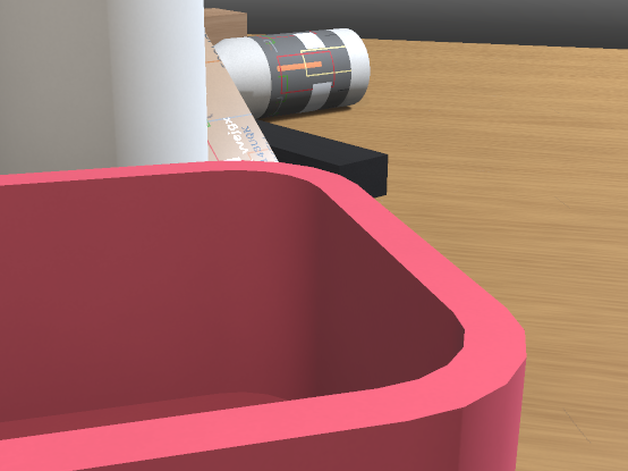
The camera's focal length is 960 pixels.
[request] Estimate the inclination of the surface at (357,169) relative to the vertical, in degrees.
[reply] Approx. 0 degrees.
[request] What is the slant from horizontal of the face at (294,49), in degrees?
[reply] Approx. 43 degrees.
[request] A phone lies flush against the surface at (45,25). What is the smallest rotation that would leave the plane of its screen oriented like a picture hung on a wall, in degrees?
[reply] Approx. 0 degrees.
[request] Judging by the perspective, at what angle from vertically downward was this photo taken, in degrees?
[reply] Approx. 71 degrees.
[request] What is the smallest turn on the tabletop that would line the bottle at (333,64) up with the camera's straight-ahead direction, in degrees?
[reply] Approx. 53 degrees.
